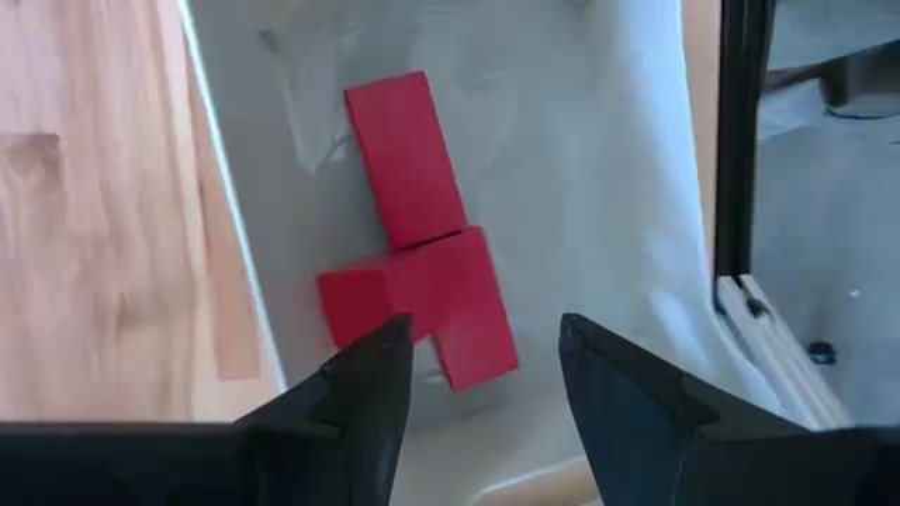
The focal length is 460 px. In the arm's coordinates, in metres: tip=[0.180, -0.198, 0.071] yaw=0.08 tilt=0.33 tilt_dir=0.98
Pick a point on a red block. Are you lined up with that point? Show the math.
Red block: pixel (429, 294)
Going straight down, the gripper lands at: (445, 293)
Gap right in the picture ≈ -0.006 m
Gap up in the picture ≈ 0.000 m
Picture right, in the arm's axes = (cos(yaw), sin(yaw)) = (cos(0.08), sin(0.08)) = (0.997, 0.080)
Picture up, in the arm's axes = (-sin(yaw), cos(yaw)) = (-0.080, 0.997)
Move = gap right × picture right + gap up × picture up = -0.006 × (0.997, 0.080) + 0.000 × (-0.080, 0.997) = (-0.006, 0.000) m
New position = tip + move = (0.180, -0.198) + (-0.006, 0.000) = (0.174, -0.198) m
Distance to move = √((-0.006)² + 0.000²) = 0.006 m
Lined up (within 0.02 m)? 0.006 < 0.02, so yes
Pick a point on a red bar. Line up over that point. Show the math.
Red bar: pixel (405, 158)
Going straight down, the gripper lands at: (445, 293)
Gap right in the picture ≈ -0.013 m
Gap up in the picture ≈ 0.051 m
Picture right, in the arm's axes = (cos(yaw), sin(yaw)) = (cos(0.08), sin(0.08)) = (0.997, 0.080)
Picture up, in the arm's axes = (-sin(yaw), cos(yaw)) = (-0.080, 0.997)
Move = gap right × picture right + gap up × picture up = -0.013 × (0.997, 0.080) + 0.051 × (-0.080, 0.997) = (-0.017, 0.050) m
New position = tip + move = (0.180, -0.198) + (-0.017, 0.050) = (0.163, -0.148) m
Distance to move = √((-0.017)² + 0.050²) = 0.053 m
Lined up before the move (within 0.02 m)? 0.053 ≥ 0.02, so no
